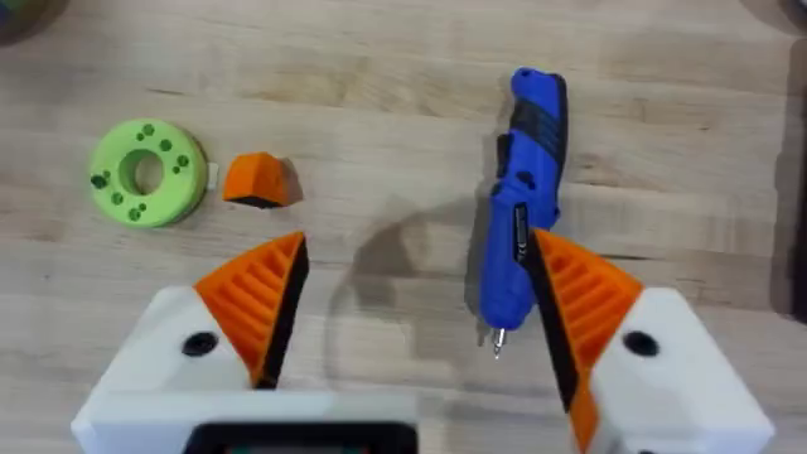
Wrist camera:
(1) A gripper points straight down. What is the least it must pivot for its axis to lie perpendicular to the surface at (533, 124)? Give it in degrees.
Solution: Approximately 14 deg.
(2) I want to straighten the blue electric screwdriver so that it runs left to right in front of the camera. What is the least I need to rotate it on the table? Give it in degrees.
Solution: Approximately 82 deg.
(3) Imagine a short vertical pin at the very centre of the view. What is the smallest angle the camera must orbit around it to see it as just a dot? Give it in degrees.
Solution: Approximately 2 deg.
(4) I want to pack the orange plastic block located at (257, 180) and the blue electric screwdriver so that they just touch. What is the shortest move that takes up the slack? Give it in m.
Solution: Approximately 0.16 meters.
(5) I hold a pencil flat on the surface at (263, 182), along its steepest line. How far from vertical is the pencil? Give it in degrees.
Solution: Approximately 3 deg.
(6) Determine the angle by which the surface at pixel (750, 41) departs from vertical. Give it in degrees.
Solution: Approximately 90 deg.
